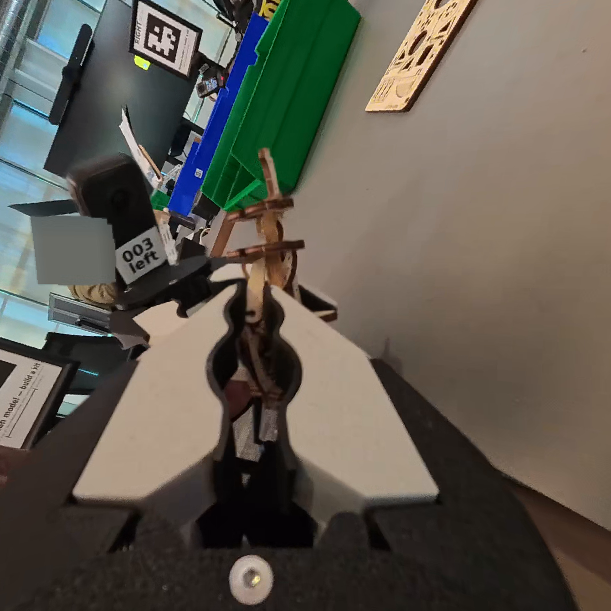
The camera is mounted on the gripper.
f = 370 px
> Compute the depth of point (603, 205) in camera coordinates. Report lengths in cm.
Close to 17 cm.
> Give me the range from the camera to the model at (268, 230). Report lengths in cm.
Maybe 16 cm.
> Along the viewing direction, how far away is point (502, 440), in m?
About 0.16 m.
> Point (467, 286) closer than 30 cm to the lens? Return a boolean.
true
